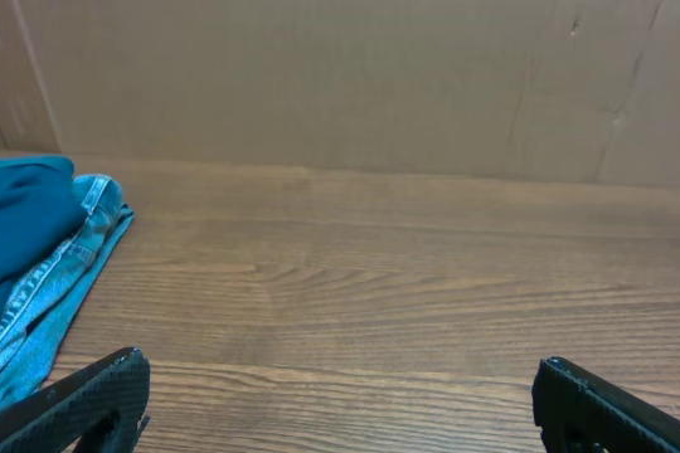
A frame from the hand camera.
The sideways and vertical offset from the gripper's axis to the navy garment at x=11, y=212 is 263 millimetres left and 58 millimetres down.
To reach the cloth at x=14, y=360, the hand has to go left.
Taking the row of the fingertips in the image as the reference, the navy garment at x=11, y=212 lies above it.
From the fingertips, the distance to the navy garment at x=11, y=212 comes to 349 millimetres.
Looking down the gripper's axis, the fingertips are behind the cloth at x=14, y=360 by 131 millimetres.
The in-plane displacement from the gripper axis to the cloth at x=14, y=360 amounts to 219 millimetres left and 126 millimetres down.
